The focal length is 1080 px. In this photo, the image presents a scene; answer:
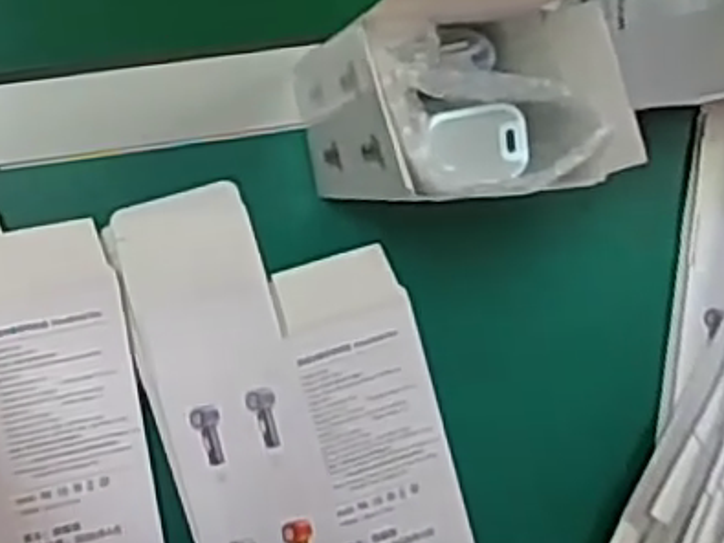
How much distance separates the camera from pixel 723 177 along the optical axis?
61.6 cm

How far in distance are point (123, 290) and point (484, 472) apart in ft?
0.707

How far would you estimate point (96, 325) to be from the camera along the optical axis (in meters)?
0.515

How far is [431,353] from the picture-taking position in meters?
0.580

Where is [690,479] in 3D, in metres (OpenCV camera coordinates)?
(0.166, 0.107, 0.598)

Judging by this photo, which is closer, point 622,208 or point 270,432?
point 270,432

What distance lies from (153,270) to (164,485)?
10.9 cm

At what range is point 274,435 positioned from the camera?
55.4 cm

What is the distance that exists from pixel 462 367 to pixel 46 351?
220 millimetres

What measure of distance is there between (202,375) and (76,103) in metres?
0.153

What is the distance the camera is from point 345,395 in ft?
1.844

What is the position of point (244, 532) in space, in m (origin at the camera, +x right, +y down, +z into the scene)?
(-0.062, 0.132, 0.552)

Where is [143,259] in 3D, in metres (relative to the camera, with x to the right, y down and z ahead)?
(-0.111, -0.006, 0.532)

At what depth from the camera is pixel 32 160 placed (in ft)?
1.709

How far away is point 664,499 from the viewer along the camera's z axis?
60.0 centimetres

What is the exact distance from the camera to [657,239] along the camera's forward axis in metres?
0.615

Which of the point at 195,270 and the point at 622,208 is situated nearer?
the point at 195,270

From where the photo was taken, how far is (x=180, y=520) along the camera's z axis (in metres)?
0.546

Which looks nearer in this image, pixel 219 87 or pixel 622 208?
pixel 219 87

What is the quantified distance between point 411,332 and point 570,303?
9.4cm

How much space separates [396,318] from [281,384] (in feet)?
0.229
